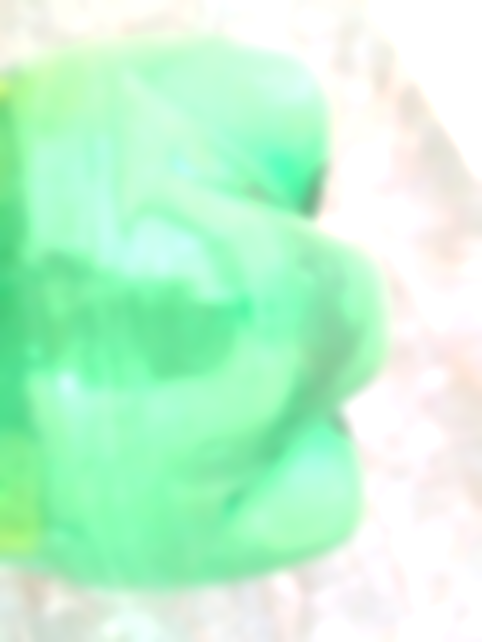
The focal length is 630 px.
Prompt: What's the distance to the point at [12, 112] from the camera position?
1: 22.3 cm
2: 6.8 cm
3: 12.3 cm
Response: 2

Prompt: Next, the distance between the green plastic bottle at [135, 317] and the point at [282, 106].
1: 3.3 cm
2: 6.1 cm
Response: 1

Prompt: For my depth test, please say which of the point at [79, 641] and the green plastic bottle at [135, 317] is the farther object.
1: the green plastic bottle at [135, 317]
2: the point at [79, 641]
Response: 2

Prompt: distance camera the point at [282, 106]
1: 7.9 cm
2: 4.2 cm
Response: 1

